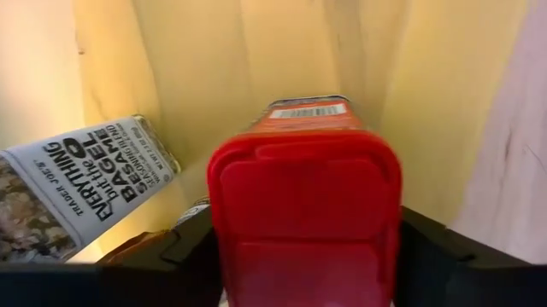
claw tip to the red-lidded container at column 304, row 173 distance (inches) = 1.9
